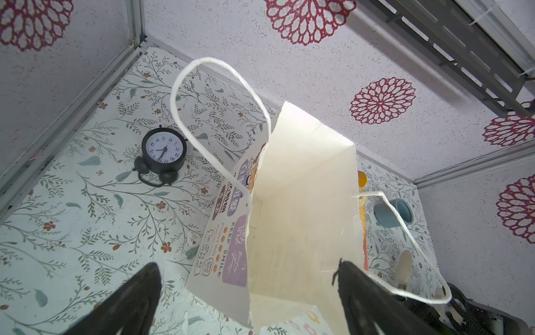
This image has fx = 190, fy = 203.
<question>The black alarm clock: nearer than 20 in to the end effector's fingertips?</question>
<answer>Yes</answer>
